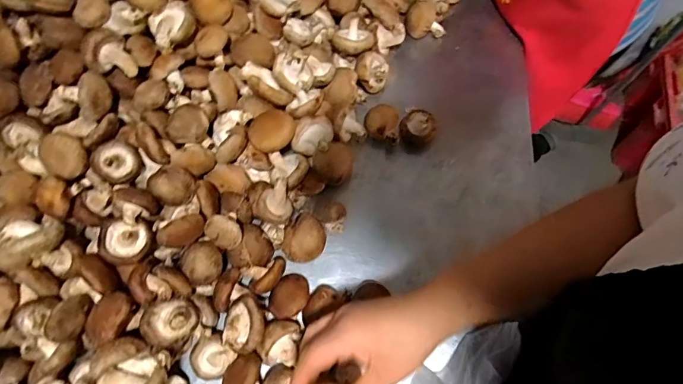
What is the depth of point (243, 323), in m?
0.410
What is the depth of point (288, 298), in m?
0.442
